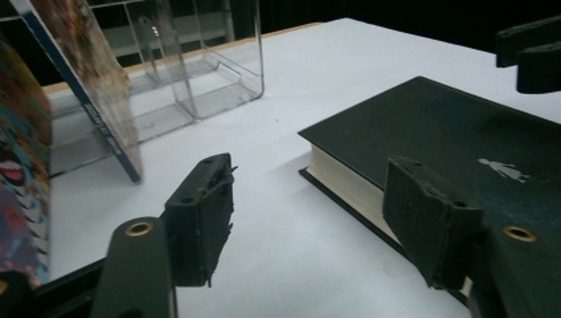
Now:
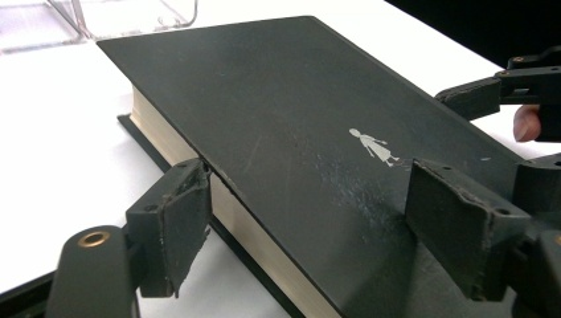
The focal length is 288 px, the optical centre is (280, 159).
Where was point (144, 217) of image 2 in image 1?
on the gripper
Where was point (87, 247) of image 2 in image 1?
on the gripper
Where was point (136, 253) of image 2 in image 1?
on the gripper
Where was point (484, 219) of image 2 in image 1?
on the gripper
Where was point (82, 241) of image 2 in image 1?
on the gripper
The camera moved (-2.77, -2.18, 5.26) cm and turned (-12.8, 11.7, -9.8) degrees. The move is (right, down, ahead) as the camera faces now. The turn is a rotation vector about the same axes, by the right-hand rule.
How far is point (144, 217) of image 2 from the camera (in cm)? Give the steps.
In image 1: it moves with the camera, so can't triangulate
Depth by eye ≈ 6.6 cm
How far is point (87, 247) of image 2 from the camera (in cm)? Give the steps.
In image 1: it moves with the camera, so can't triangulate
Depth by eye ≈ 6.0 cm
